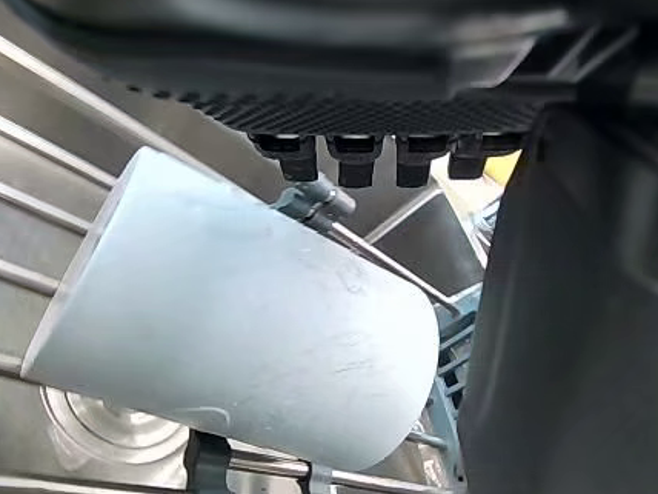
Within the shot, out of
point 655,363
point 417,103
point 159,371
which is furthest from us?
point 159,371

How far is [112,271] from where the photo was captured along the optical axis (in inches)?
4.55

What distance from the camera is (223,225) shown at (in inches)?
5.15

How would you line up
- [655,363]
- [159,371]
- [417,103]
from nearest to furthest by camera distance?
1. [655,363]
2. [417,103]
3. [159,371]

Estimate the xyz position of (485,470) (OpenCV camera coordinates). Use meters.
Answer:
(0.023, 0.032, 0.064)

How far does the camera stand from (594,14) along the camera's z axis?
0.146 ft

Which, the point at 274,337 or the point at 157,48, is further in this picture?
the point at 274,337

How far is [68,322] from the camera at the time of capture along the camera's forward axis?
0.375 feet

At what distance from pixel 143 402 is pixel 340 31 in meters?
0.114

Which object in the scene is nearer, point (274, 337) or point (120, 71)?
point (120, 71)

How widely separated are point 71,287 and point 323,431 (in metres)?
0.082

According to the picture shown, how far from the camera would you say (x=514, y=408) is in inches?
2.27

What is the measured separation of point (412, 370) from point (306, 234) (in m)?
0.058

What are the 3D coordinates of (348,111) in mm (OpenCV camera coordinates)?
(3, -21, 73)

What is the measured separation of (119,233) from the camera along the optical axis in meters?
0.117

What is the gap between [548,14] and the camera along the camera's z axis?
0.148 ft

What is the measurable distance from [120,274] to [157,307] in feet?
0.038

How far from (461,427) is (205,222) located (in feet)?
0.285

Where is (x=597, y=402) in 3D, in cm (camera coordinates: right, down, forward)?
(3.1, 1.8, 5.0)

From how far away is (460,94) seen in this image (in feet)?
0.207

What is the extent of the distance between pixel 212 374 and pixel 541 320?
0.097 m

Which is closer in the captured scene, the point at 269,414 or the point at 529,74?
the point at 529,74

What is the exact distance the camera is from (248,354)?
5.07 inches
